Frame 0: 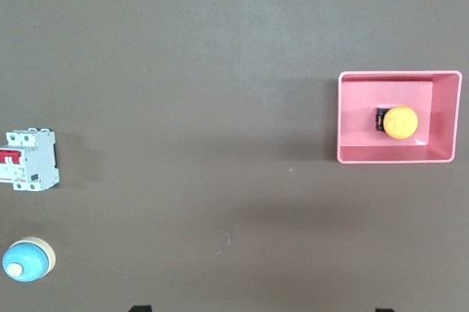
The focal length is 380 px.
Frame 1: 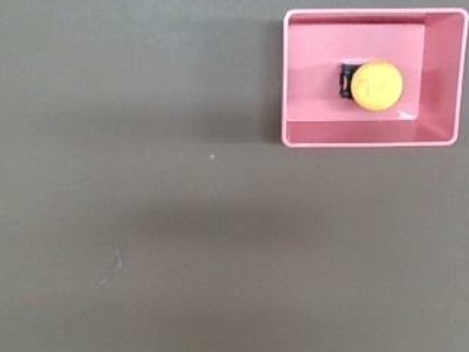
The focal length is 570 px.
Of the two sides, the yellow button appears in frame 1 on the right.
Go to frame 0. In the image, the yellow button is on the right.
